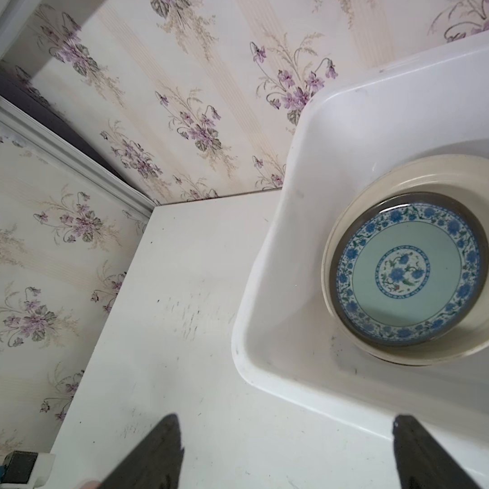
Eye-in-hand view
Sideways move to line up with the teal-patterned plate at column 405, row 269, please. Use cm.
Estimate: 12.5 cm right.
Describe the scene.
A white plastic tub sits on a scuffed white surface in a corner with floral-patterned wallpaper. Inside the tub is a cream-coloured dish holding a round plate with a blue floral border. Two dark gripper fingers show at the bottom edge of the photo.
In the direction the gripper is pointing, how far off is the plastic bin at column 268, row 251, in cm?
About 20.7 cm along the axis.
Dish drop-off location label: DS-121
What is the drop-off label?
The drop-off label is DS-121.
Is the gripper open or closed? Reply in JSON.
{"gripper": "open"}
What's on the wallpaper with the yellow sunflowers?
The wallpaper has purple flowers, not yellow sunflowers.
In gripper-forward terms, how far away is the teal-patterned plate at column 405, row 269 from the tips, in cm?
Still 20.2 cm.
